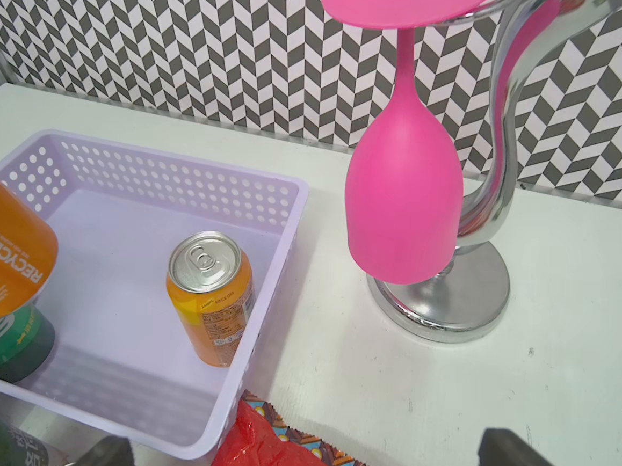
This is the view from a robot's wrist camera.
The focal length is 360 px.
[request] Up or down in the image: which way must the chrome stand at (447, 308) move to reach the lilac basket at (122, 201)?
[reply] up
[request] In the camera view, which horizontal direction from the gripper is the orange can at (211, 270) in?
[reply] left
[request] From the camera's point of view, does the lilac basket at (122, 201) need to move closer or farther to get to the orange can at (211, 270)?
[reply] closer
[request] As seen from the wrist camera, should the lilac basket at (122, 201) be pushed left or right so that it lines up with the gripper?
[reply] right
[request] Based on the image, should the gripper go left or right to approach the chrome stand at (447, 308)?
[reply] right
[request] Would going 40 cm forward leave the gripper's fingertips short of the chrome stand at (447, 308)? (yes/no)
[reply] no
